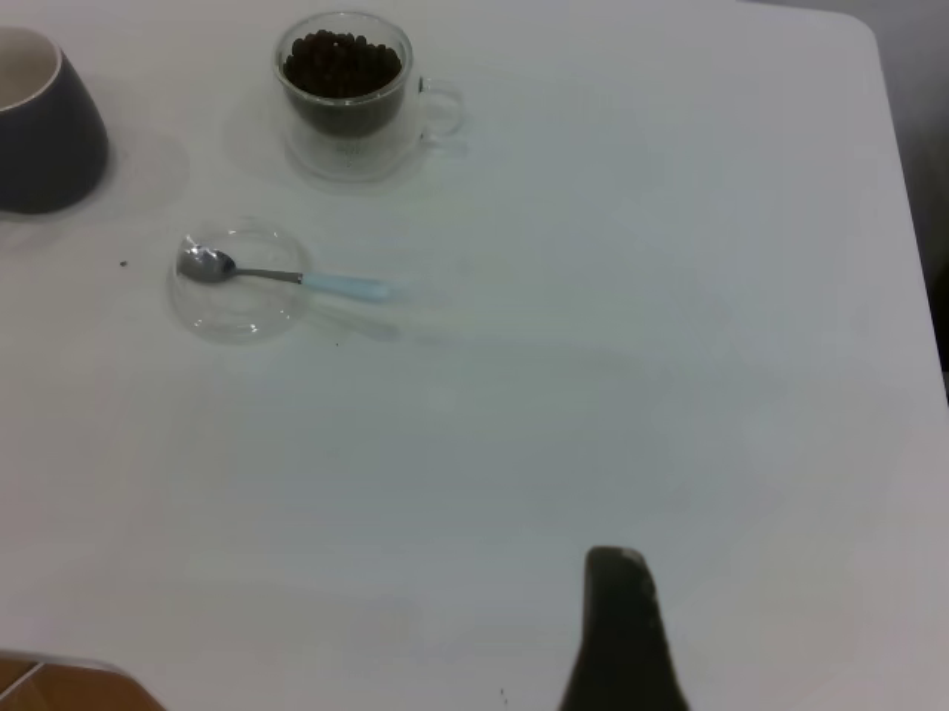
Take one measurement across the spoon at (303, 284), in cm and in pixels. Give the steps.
Real span: about 13.2 cm
Endpoints: (178, 259), (383, 300)
Span in pixels = sqrt((383 - 178)^2 + (300 - 259)^2) = 209 px
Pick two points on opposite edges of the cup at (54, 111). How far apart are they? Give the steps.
Real span: about 10.2 cm
Endpoints: (54, 43), (54, 209)
Span in pixels = 209 - 43 = 166 px
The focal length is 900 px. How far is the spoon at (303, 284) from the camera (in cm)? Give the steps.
Distance from the camera = focal length * real span / span in pixels = 900 * 13.2 / 209 = 56.8 cm
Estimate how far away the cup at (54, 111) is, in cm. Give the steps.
Distance from the camera = focal length * real span / span in pixels = 900 * 10.2 / 166 = 55.3 cm
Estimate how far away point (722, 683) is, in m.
0.452
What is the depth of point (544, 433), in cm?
52.1
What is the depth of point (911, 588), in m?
0.481
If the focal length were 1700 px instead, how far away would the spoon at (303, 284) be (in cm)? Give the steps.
Distance from the camera = focal length * real span / span in pixels = 1700 * 13.2 / 209 = 107.4 cm
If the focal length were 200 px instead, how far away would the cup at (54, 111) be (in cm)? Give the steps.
Distance from the camera = focal length * real span / span in pixels = 200 * 10.2 / 166 = 12.3 cm
